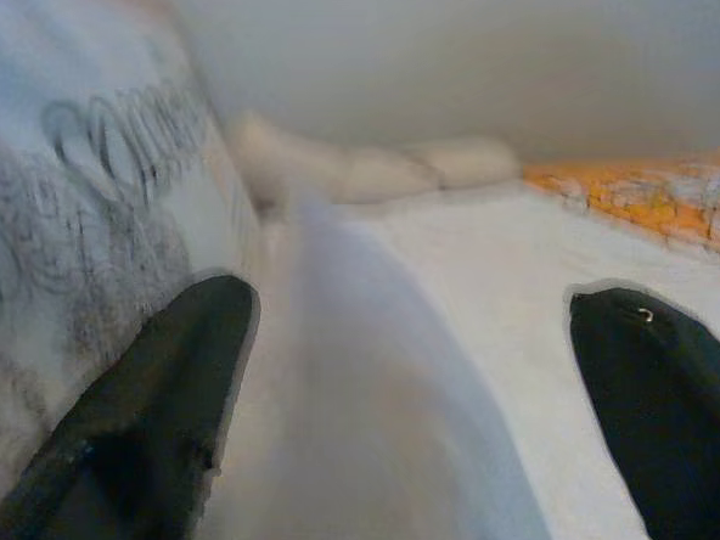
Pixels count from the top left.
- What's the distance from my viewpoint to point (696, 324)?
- 7.5 cm.
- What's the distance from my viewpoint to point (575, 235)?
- 92.3 cm.
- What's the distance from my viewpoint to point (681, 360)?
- 6.9 cm.
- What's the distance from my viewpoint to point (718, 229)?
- 92.4 cm.
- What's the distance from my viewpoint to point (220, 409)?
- 8.5 cm.
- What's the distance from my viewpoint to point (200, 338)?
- 7.7 cm.
